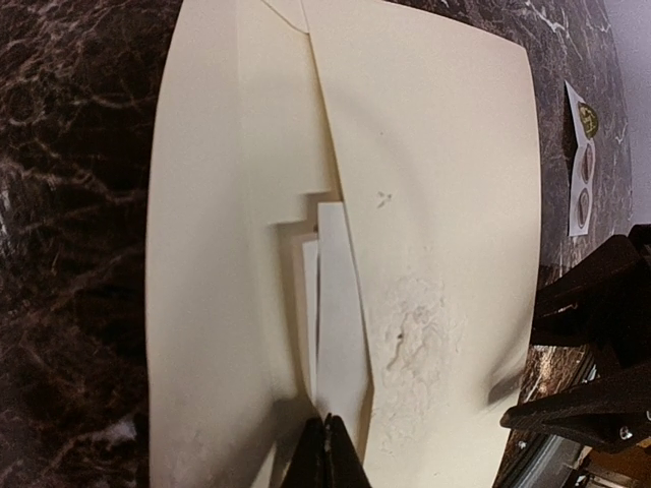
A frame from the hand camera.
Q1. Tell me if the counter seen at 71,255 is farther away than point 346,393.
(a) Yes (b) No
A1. (b) No

